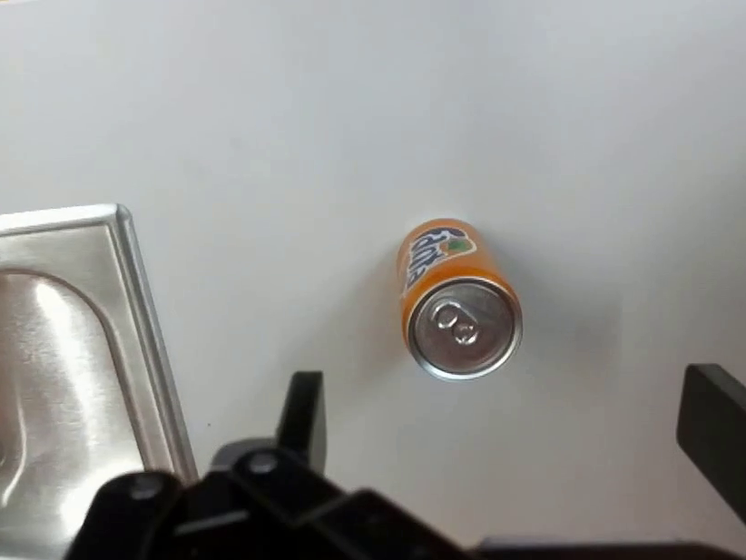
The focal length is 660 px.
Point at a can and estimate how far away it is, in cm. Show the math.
Pixel: (458, 298)
Opposite edges: (400, 303), (515, 293)
Span in pixels = √((515 - 400)² + (303 - 293)²) = 115 px
Real span ≈ 5.3 cm
Distance from the camera = focal length · real span / span in pixels = 660 · 5.3 / 115 = 30.4 cm
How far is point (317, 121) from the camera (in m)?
0.371
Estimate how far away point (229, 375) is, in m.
0.434
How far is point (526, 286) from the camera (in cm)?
40.9
